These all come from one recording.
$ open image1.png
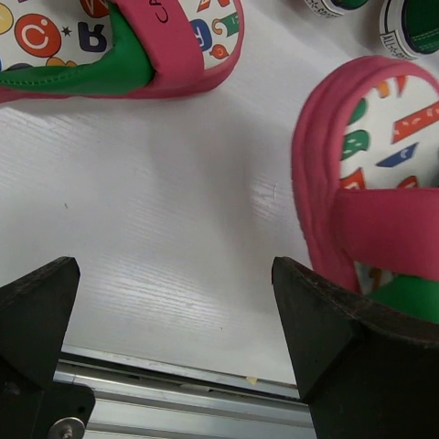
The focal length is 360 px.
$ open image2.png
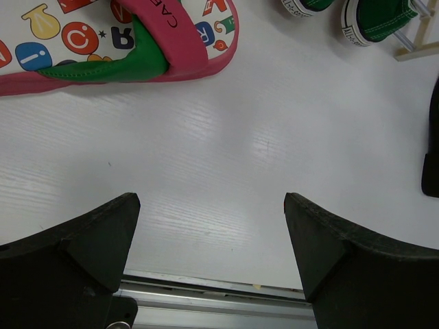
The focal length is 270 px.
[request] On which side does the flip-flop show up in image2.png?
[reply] left
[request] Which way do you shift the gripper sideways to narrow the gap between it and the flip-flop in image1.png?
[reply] right
